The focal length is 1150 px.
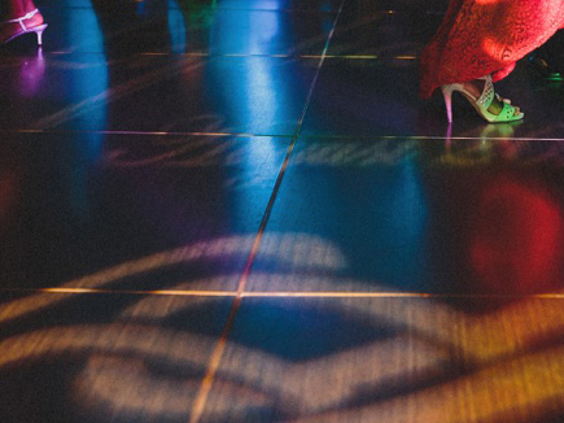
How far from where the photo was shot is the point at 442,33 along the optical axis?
2.45 m

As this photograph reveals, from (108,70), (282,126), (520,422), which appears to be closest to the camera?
(520,422)

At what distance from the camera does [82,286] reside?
63.4 inches

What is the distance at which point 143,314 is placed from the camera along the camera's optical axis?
1496 mm

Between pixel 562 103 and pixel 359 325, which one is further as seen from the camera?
pixel 562 103

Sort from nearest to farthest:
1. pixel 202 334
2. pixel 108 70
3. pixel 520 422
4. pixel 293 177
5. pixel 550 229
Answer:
pixel 520 422, pixel 202 334, pixel 550 229, pixel 293 177, pixel 108 70

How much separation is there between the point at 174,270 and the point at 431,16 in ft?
8.16

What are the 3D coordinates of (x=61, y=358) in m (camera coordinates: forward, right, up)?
(1.38, -0.25, -0.17)

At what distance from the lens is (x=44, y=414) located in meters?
1.25

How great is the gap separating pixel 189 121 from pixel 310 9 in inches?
65.2

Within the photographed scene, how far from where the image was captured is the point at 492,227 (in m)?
1.78

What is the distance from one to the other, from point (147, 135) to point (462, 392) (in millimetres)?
1301

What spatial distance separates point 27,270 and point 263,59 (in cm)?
162

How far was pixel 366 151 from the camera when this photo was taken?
225 cm

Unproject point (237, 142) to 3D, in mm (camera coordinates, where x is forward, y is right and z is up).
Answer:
(2354, -86, 141)

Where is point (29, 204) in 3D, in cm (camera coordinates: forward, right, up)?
(198, -41, 1)

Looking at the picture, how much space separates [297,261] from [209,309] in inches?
8.2

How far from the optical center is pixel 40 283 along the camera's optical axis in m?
1.63

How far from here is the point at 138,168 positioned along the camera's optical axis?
2180mm

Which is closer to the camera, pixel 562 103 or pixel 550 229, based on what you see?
pixel 550 229

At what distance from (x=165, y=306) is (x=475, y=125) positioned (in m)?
1.12

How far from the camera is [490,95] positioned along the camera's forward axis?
245cm
